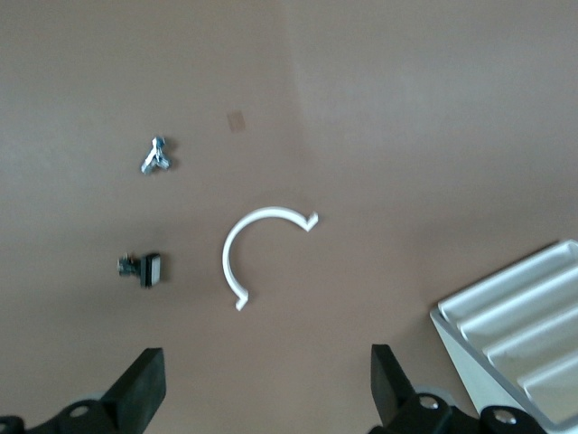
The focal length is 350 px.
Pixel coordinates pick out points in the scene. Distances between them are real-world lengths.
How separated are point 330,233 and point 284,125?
0.187 meters

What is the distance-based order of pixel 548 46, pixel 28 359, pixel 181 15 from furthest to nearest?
pixel 28 359, pixel 548 46, pixel 181 15

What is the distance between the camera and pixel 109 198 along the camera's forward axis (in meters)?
0.545

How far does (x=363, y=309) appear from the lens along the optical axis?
0.603m

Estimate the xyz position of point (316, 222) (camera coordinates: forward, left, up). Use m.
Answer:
(0.571, -0.040, -0.003)

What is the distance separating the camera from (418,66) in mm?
537

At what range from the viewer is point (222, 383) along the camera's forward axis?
612 millimetres

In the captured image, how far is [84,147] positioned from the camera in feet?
1.735

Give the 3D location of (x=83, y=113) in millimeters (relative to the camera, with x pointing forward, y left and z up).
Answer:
(520, 312, 161)

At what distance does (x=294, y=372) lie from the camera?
61.6 centimetres

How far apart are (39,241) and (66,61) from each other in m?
0.279

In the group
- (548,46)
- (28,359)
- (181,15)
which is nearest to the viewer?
(181,15)

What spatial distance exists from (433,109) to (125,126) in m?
0.476

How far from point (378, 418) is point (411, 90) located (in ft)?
1.894

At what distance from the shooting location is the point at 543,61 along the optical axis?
547 mm

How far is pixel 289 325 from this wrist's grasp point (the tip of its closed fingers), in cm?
45.2

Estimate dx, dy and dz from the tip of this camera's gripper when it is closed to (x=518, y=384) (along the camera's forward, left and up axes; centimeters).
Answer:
(24.6, -27.9, -13.1)

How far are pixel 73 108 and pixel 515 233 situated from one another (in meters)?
0.738

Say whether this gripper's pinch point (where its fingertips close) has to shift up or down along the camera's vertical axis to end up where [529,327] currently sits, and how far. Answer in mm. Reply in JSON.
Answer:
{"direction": "down", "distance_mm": 81}

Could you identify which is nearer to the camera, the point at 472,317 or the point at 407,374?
the point at 472,317

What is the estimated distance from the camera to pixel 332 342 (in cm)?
61.1

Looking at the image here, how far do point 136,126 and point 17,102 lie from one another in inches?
6.81

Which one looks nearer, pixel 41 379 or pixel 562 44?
pixel 562 44

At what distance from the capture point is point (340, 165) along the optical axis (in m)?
0.557

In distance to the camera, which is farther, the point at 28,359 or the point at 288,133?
the point at 28,359

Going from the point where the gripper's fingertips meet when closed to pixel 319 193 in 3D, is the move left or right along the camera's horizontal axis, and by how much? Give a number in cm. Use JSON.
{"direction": "right", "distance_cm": 5.4}

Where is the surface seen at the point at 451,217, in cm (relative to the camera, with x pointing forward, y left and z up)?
(58.3, -26.6, 0.6)
